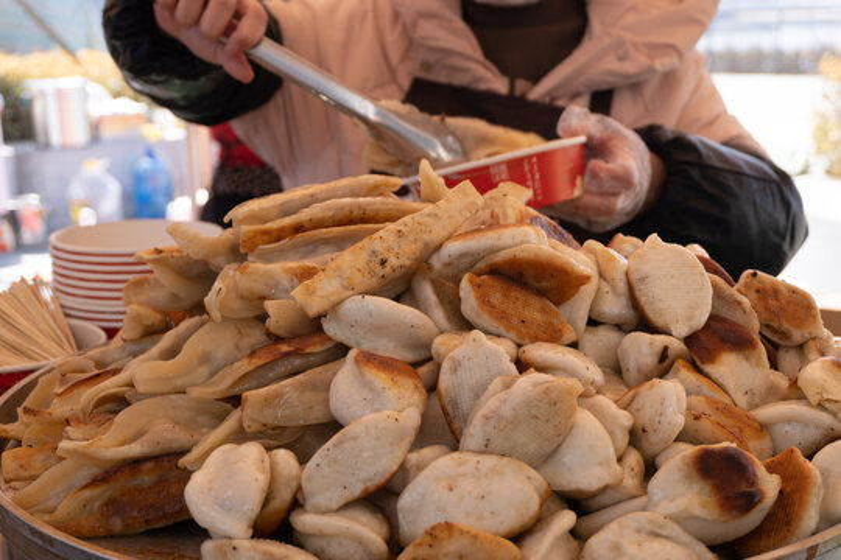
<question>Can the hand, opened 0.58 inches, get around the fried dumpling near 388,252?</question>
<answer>nope</answer>
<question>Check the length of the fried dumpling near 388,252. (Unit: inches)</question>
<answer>Tip to tip, the fried dumpling near 388,252 measures about 4.8 inches.</answer>
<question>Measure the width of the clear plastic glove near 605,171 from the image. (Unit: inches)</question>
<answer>The physical width of the clear plastic glove near 605,171 comes out to 4.3 inches.</answer>
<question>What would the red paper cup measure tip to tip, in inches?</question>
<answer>The length of the red paper cup is about 5.5 inches.</answer>
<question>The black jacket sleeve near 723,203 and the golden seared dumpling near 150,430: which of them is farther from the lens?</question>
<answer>In this photo, of the black jacket sleeve near 723,203 and the golden seared dumpling near 150,430, the more distant one is the black jacket sleeve.</answer>
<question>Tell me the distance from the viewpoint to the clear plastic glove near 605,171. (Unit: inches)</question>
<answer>The clear plastic glove near 605,171 lies at roughly 46.2 inches from the camera.</answer>
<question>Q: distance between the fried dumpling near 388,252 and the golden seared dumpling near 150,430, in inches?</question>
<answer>A string stretched from the fried dumpling near 388,252 to the golden seared dumpling near 150,430 would measure 6.7 inches.</answer>
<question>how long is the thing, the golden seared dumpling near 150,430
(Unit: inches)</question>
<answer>The actual length of the golden seared dumpling near 150,430 is close to 4.0 inches.</answer>
